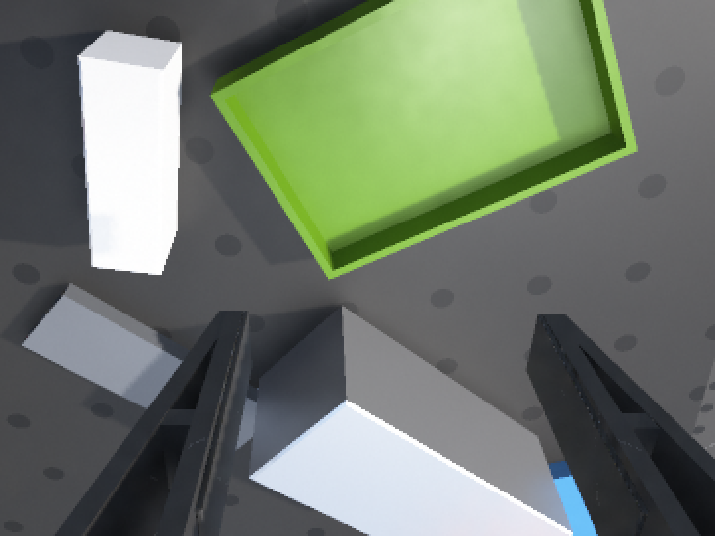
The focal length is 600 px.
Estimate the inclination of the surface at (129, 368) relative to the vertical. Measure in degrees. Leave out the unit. 90
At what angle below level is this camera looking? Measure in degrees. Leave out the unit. 54
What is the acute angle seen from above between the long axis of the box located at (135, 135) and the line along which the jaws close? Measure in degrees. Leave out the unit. 81
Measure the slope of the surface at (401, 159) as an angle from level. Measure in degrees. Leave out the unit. 0
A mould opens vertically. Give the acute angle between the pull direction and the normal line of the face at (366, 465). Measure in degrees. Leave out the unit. 0
